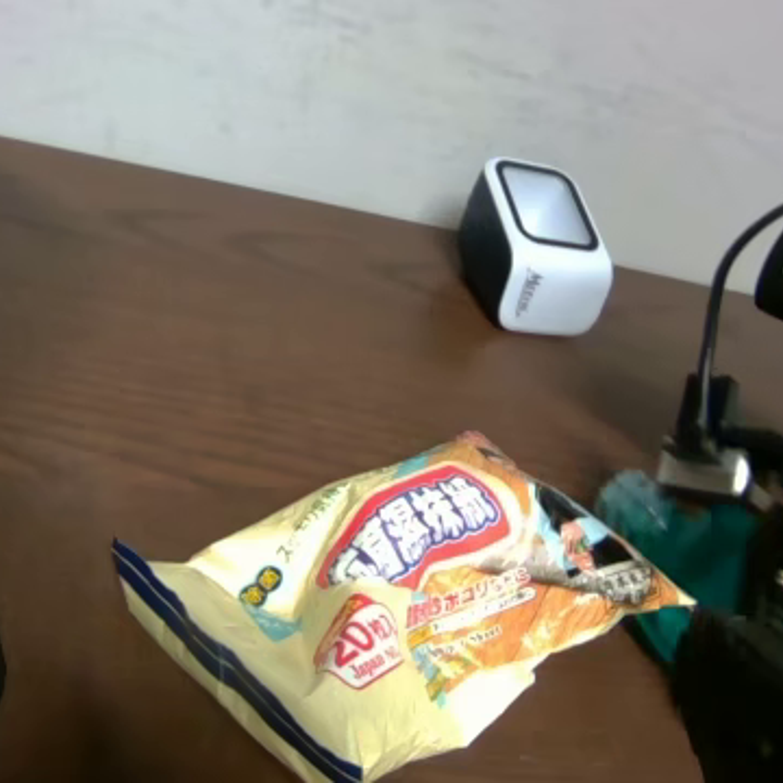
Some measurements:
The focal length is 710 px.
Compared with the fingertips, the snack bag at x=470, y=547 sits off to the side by 5.0 centimeters right.
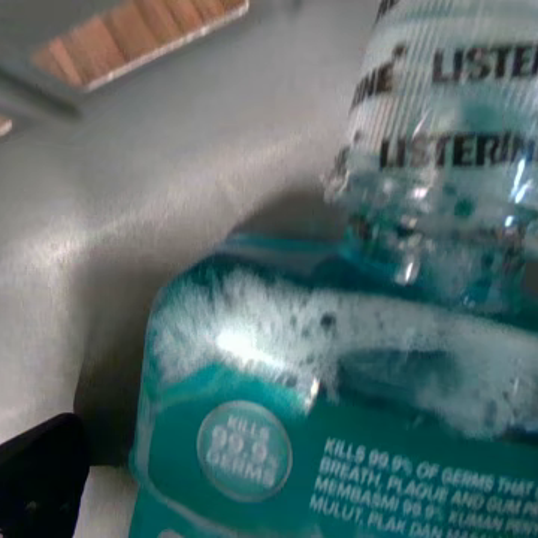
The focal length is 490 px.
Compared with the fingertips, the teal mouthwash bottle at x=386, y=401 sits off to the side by 1.0 centimeters right.
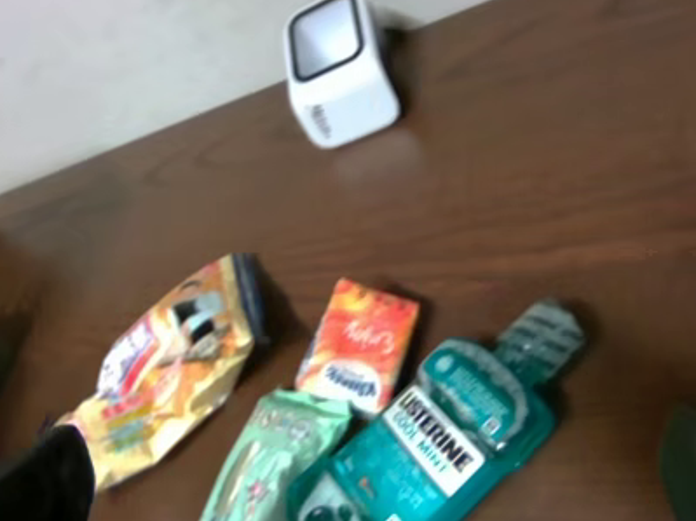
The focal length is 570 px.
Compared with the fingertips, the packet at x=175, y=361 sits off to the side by 12.6 centimeters left.
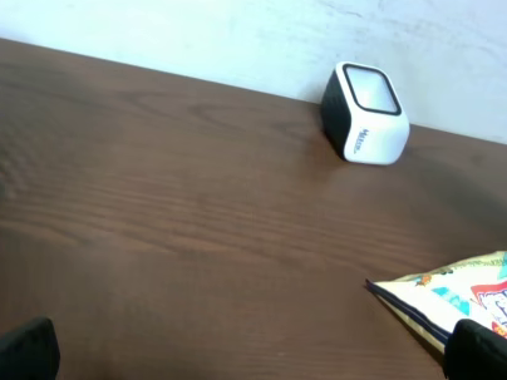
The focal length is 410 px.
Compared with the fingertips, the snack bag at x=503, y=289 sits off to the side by 21.5 centimeters right.
